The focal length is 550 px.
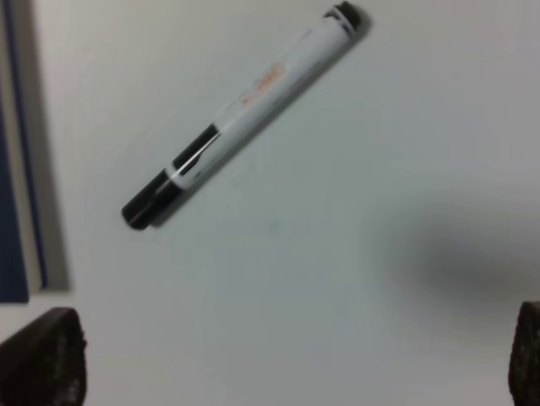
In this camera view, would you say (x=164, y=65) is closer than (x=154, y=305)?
Yes

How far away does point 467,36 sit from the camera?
0.843 feet

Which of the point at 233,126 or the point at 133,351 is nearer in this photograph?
the point at 233,126

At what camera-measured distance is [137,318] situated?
0.290m

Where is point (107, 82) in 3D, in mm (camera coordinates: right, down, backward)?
(-77, -57, -265)

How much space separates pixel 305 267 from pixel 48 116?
0.476 feet

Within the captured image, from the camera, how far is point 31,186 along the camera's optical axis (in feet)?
0.899

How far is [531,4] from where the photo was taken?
253 millimetres

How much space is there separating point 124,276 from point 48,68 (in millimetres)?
107

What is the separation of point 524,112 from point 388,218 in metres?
0.080

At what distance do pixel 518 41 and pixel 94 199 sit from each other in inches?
8.43

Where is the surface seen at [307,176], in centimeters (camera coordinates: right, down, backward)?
(1.8, -1.3, -27.2)

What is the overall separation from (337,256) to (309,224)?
0.072ft

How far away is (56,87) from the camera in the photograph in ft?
0.875

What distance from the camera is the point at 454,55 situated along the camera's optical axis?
0.259 m

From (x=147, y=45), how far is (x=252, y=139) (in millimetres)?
65

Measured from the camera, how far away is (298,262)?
281 millimetres

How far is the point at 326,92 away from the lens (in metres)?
0.264

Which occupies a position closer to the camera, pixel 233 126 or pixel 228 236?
pixel 233 126

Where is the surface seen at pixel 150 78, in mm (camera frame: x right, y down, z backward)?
(-56, -59, -265)

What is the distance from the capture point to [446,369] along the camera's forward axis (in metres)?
0.290
